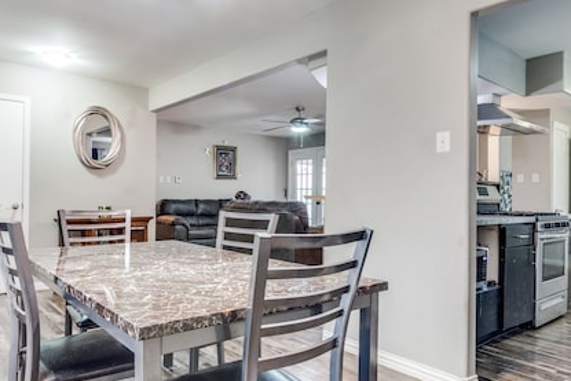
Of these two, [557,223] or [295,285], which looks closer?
[295,285]

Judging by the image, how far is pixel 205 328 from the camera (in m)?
0.96

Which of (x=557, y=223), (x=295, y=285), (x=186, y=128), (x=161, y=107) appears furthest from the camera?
(x=186, y=128)

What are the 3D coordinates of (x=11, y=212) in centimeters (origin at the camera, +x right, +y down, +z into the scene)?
(-277, 22, 394)

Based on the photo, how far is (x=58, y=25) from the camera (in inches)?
124

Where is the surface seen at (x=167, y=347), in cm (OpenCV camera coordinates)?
(-26, 34, 90)

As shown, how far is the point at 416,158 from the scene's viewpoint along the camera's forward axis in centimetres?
258

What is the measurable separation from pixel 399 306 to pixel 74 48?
342 centimetres

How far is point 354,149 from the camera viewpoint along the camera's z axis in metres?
2.89

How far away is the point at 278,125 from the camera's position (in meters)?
8.10

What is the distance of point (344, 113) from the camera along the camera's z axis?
295 cm

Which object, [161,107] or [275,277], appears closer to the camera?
[275,277]

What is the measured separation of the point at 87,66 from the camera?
164 inches

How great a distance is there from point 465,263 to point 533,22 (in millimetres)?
2116

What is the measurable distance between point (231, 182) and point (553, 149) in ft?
17.4

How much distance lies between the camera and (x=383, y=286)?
1.39m

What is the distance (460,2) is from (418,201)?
108 centimetres

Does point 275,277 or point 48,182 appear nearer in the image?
point 275,277

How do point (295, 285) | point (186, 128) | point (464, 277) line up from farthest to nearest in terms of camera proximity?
point (186, 128) > point (464, 277) > point (295, 285)

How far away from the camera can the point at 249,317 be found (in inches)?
38.4

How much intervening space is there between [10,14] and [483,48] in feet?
12.1

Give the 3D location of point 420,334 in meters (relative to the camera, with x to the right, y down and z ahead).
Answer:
(0.74, 0.82, 2.52)

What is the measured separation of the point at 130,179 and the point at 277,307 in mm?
4246
